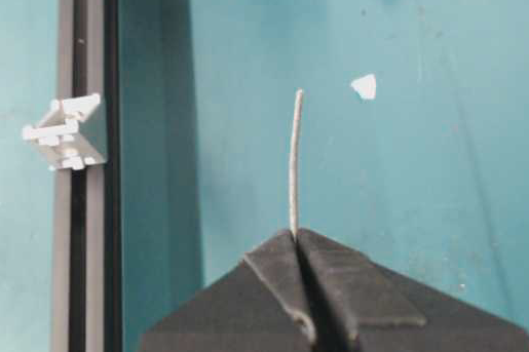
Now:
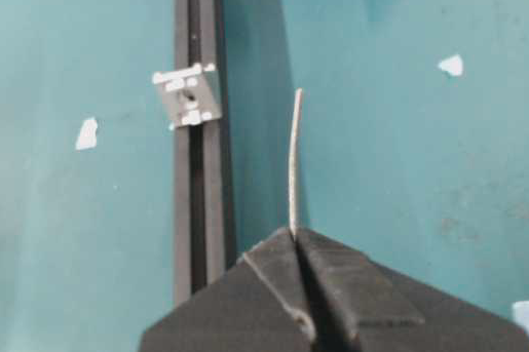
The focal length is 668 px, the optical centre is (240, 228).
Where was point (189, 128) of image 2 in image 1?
[71, 171]
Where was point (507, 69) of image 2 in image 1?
[422, 97]
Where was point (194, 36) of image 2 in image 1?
[80, 40]
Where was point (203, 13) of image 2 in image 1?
[92, 14]
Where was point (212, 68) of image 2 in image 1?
[97, 100]
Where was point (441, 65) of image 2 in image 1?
[353, 84]
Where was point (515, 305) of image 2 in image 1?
out of view
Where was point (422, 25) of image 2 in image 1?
[339, 29]
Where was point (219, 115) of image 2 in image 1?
[104, 160]
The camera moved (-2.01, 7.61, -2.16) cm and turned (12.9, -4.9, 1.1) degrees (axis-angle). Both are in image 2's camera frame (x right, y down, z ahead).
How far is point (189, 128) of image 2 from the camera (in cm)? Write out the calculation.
Match in image 1: (71, 171)
Lens distortion: small
Without the rotation = (71, 171) rotated by (-12.9, 4.9, -1.1) degrees = (130, 325)
Shift in y = 325 − 128 = 197 px
Pixels from centre = 325 − 228 = 97 px
Depth = (focal length × move down − pixels from centre × move ahead) ÷ shift = (668 × 7.61 − 97 × (-2.16)) ÷ 197 = (5083.48 − (-209.52)) ÷ 197 = 5293 ÷ 197 = 26.9 cm
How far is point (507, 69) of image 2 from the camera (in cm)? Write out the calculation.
Match in image 1: (422, 97)
Lens distortion: small
Without the rotation = (422, 97) rotated by (-12.9, 4.9, -1.1) degrees = (480, 244)
Shift in y = 244 − 69 = 175 px
Pixels from centre = 244 − 228 = 16 px
Depth = (focal length × move down − pixels from centre × move ahead) ÷ shift = (668 × 7.61 − 16 × (-2.16)) ÷ 175 = (5083.48 − (-34.56)) ÷ 175 = 5118.04 ÷ 175 = 29.2 cm
